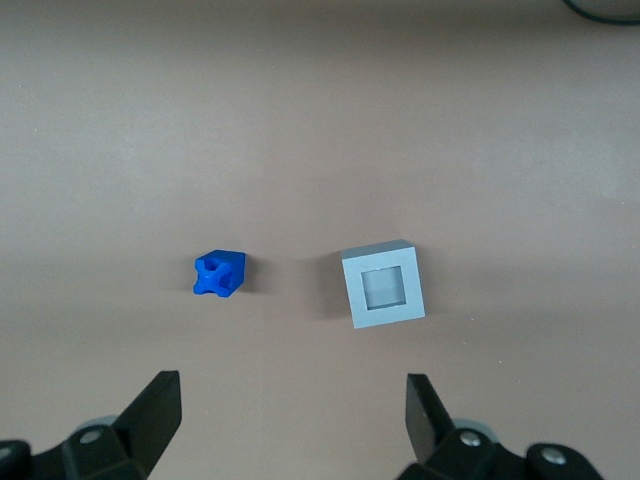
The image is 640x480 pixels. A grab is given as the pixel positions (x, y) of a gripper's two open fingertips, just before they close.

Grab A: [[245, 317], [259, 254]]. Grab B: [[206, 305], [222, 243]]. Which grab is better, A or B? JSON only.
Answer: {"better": "B", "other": "misses"}

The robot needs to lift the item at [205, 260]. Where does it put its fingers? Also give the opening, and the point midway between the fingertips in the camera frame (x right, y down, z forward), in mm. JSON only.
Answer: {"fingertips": [[210, 298], [224, 252]], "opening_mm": 64, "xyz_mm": [-137, 45, 494]}

